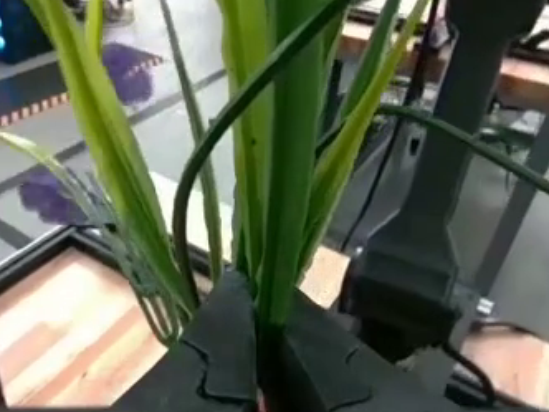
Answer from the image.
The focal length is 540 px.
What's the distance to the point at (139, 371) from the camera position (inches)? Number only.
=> 19.3
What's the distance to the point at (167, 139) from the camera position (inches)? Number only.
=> 99.4
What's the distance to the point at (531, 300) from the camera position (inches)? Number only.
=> 78.2
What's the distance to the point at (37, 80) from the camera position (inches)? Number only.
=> 112.4
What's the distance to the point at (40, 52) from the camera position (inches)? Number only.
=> 120.8
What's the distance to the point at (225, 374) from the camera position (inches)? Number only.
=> 2.6
